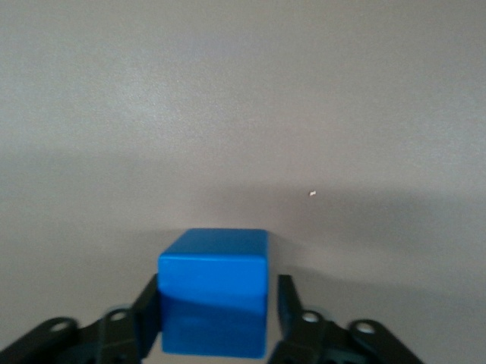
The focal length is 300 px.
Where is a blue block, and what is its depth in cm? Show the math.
Location: (214, 291)
Endpoints: (160, 292), (268, 294)
Size in pixels = sqrt((268 - 160)**2 + (294 - 292)**2) = 108 px
Real size ~ 4.7 cm
Depth = focal length * real size / size in pixels = 300 * 4.7 / 108 = 13.1 cm
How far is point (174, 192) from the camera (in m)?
0.177
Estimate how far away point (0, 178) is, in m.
0.185
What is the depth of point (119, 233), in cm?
18.2
